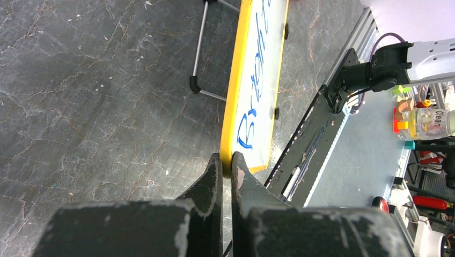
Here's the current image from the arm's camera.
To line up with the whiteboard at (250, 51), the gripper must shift right.
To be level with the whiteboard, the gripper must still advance 1.8 in.
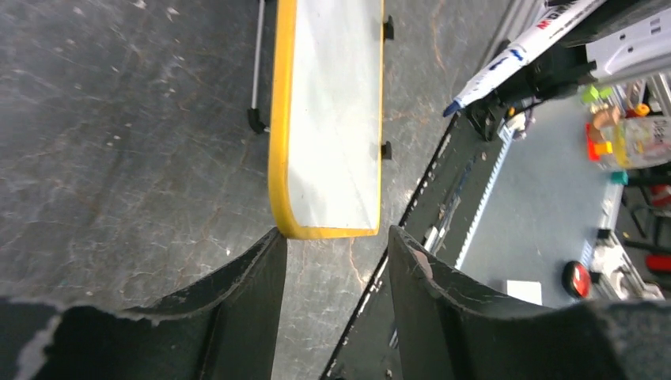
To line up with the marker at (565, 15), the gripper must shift right.
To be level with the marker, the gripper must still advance 1.7 in.
